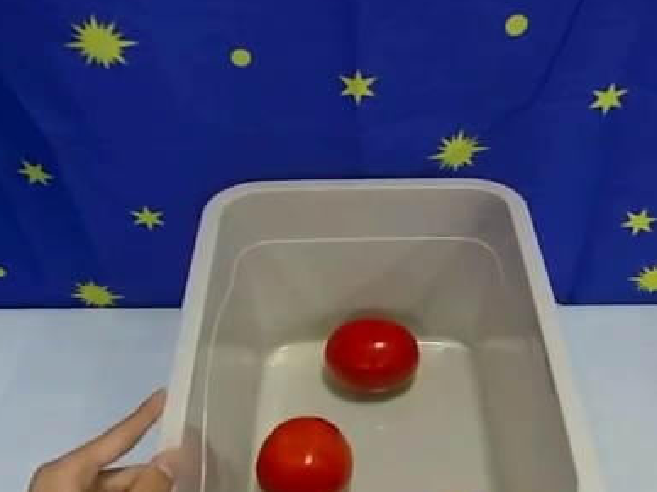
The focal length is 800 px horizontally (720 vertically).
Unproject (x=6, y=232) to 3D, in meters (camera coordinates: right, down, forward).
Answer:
(-0.265, -0.009, 0.686)

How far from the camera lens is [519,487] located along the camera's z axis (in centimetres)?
55.2

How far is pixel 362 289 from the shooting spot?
671 mm

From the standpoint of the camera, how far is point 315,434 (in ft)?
1.81

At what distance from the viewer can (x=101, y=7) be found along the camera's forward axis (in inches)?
20.86

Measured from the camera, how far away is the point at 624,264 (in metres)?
0.69

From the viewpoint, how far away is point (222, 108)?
59.0 cm

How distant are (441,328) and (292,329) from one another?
129mm

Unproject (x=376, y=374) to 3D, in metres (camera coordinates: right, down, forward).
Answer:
(0.040, 0.117, 0.642)

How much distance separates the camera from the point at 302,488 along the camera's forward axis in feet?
1.77

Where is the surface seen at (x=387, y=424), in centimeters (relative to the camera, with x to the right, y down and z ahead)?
(4.8, 16.0, 62.5)

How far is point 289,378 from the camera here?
2.181 ft

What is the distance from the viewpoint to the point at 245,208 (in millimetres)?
598
